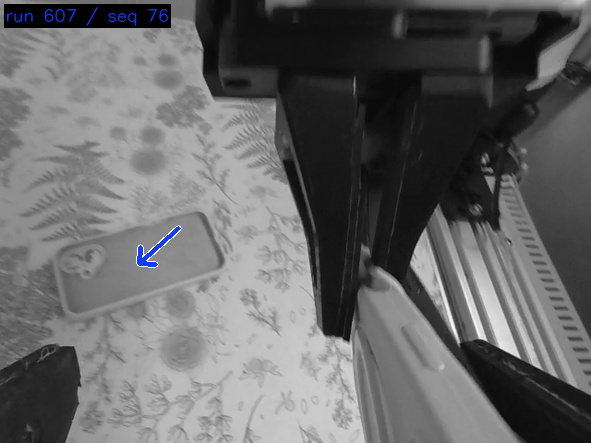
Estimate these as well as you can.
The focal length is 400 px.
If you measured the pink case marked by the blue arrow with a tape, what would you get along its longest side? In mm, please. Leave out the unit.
155
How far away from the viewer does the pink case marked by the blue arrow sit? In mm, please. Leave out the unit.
384
